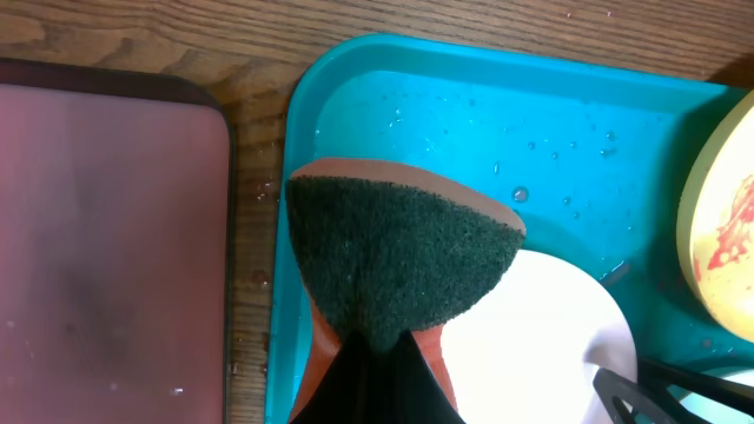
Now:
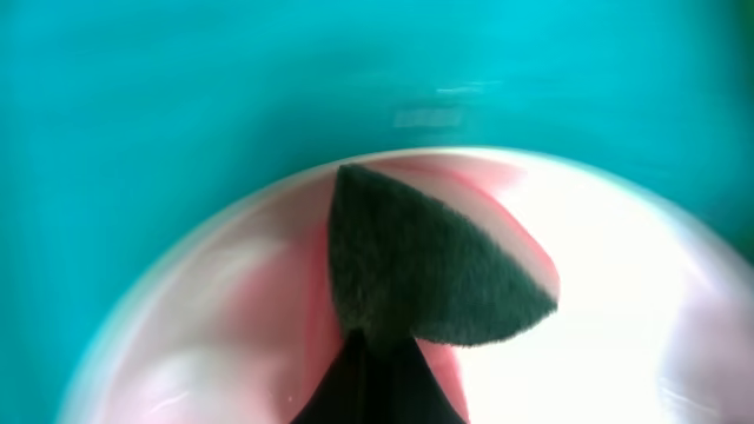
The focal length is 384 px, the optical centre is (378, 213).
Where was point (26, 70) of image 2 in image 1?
[347, 112]
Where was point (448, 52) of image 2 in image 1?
[541, 176]
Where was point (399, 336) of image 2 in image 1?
on the gripper
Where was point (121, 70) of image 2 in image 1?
[392, 128]
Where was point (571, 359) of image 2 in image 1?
[539, 331]
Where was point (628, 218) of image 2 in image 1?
[586, 276]
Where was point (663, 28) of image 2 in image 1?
[633, 199]
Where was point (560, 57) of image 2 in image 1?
[587, 195]
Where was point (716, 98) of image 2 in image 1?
[642, 236]
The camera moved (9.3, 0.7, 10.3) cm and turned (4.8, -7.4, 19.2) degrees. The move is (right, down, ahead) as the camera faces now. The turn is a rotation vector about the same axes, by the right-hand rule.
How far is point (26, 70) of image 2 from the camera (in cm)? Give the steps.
In image 1: (347, 112)
Lens distortion: small
Without the rotation = (347, 112) rotated by (-4.8, 7.4, -19.2) degrees = (370, 153)
Disparity in x = 370 − 26 = 344 px
Pixels from centre = 370 − 378 = -8 px
Depth = (focal length × move right − pixels from centre × move ahead) / disparity = (384 × 9.3 − (-8) × 10.3) / 344 = (3571.2 − (-82.4)) / 344 = 3653.6 / 344 = 10.6 cm
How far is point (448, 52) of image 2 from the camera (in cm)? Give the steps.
In image 1: (541, 176)
Lens distortion: small
Without the rotation = (541, 176) rotated by (-4.8, 7.4, -19.2) degrees = (583, 144)
Disparity in x = 583 − 448 = 135 px
Pixels from centre = 583 − 378 = 205 px
Depth = (focal length × move right − pixels from centre × move ahead) / disparity = (384 × 9.3 − 205 × 10.3) / 135 = (3571.2 − 2111.5) / 135 = 1459.7 / 135 = 10.8 cm
